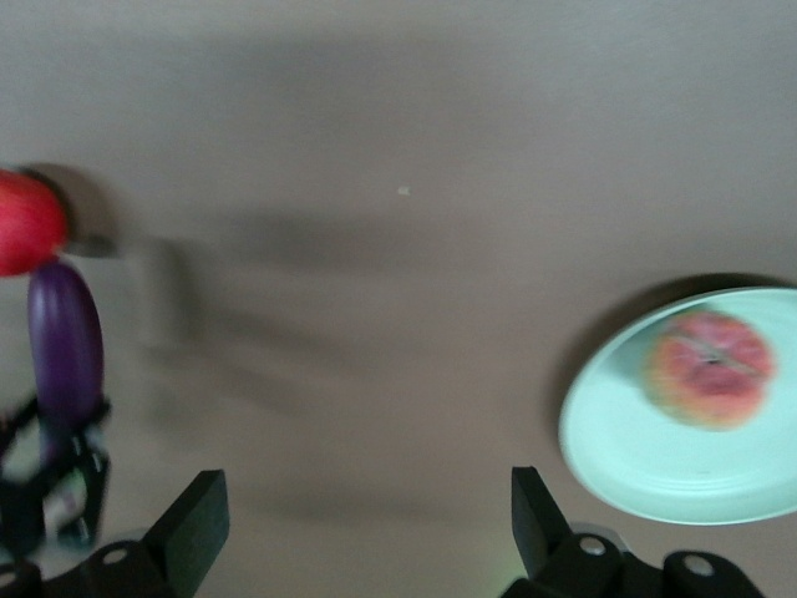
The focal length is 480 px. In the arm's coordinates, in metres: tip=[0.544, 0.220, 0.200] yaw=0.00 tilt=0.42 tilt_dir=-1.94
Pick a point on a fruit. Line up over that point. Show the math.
Fruit: at (710, 368)
Going straight down, the gripper lands at: (427, 248)
Gap right in the picture: about 0.180 m
Gap up in the picture: about -0.048 m
Picture right, in the arm's axes = (cos(yaw), sin(yaw)) = (cos(0.00), sin(0.00)) = (1.000, 0.000)
Picture up, in the arm's axes = (-sin(yaw), cos(yaw)) = (0.000, 1.000)
Move = gap right * picture right + gap up * picture up = 0.180 * (1.000, 0.000) + (-0.048) * (0.000, 1.000) = (0.180, -0.048) m
New position = tip + move = (0.544, 0.220) + (0.180, -0.048) = (0.724, 0.172) m
Distance to move = sqrt(0.180^2 + (-0.048)^2) = 0.186 m
Lined up to begin with (within 0.02 m)? 0.186 >= 0.02, so no
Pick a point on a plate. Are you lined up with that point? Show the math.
Plate: at (660, 467)
Going straight down, the gripper lands at: (427, 248)
Gap right in the picture: about 0.199 m
Gap up in the picture: about -0.184 m
Picture right, in the arm's axes = (cos(yaw), sin(yaw)) = (cos(0.00), sin(0.00)) = (1.000, 0.000)
Picture up, in the arm's axes = (-sin(yaw), cos(yaw)) = (0.000, 1.000)
Move = gap right * picture right + gap up * picture up = 0.199 * (1.000, 0.000) + (-0.184) * (0.000, 1.000) = (0.199, -0.184) m
New position = tip + move = (0.544, 0.220) + (0.199, -0.184) = (0.743, 0.036) m
Distance to move = sqrt(0.199^2 + (-0.184)^2) = 0.271 m
Lined up (within 0.02 m)? 0.271 >= 0.02, so no
